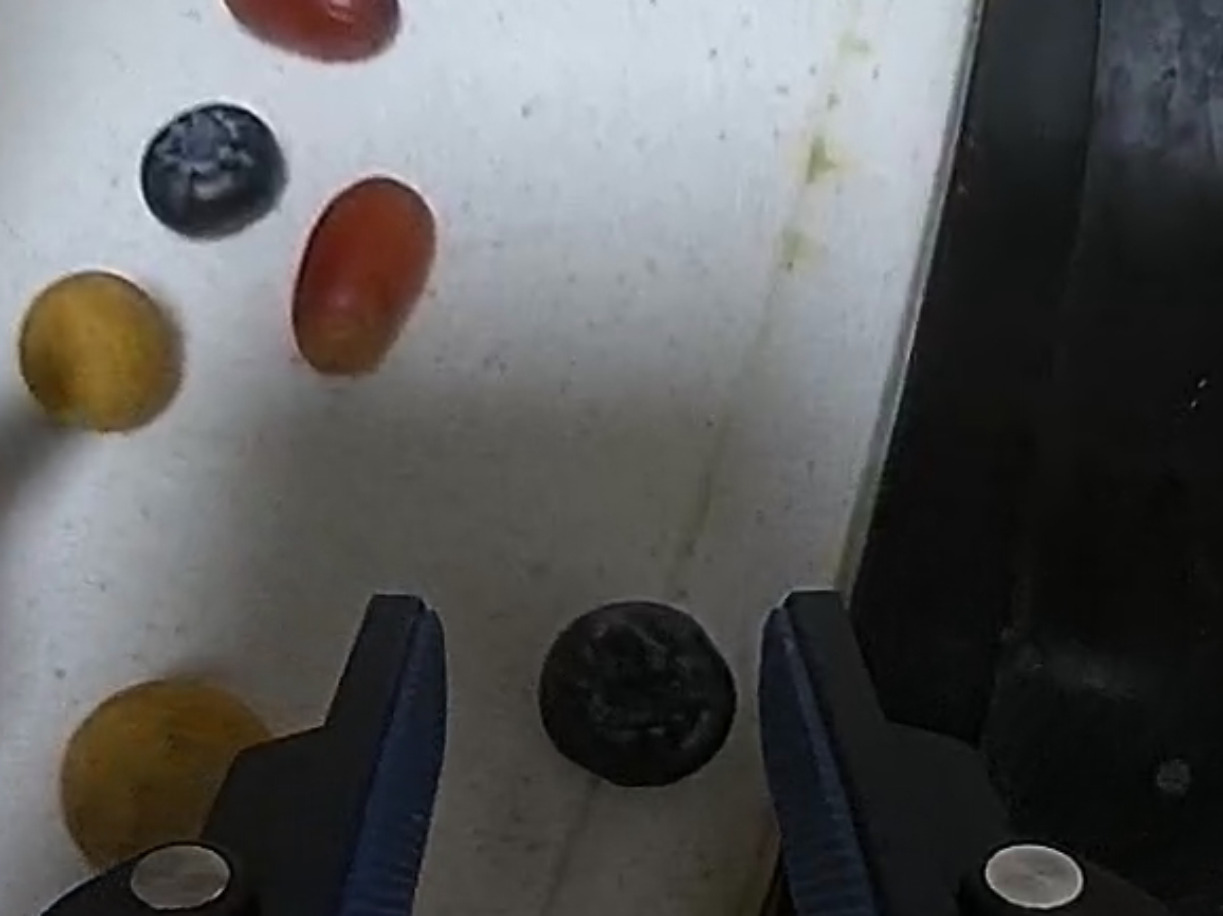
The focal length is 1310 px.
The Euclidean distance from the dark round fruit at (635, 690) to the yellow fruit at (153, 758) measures 5.5 cm.
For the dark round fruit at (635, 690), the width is 2.2 cm.
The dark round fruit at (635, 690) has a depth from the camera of 14.2 cm.
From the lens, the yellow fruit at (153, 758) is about 13.2 cm away.
